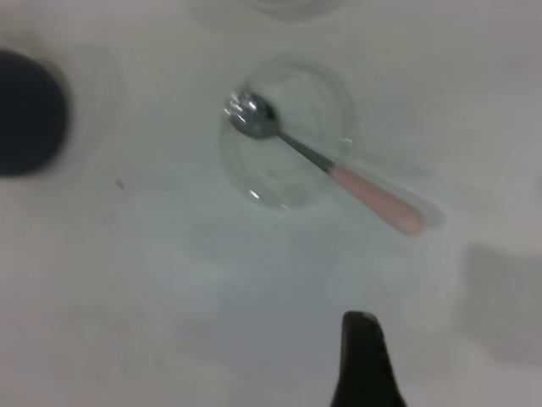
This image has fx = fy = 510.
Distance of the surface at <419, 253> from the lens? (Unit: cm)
29 centimetres, roughly.
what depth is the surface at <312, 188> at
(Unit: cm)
Somewhere near 32 centimetres.
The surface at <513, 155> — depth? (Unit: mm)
I'd estimate 270 millimetres.
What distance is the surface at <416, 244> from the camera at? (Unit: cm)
Somewhere near 29 centimetres.
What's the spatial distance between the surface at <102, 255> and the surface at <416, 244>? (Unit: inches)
They're about 9 inches apart.
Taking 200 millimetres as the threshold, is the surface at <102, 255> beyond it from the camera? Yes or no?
Yes
